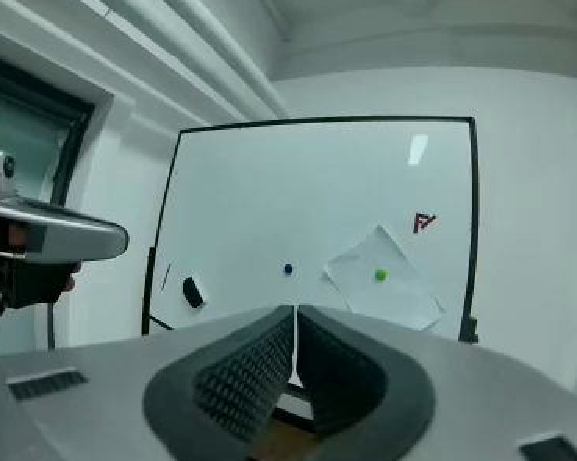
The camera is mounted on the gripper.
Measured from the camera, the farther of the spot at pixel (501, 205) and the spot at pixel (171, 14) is the spot at pixel (501, 205).
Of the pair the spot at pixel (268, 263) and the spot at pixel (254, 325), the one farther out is the spot at pixel (268, 263).
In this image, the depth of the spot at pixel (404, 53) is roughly 1353 millimeters.
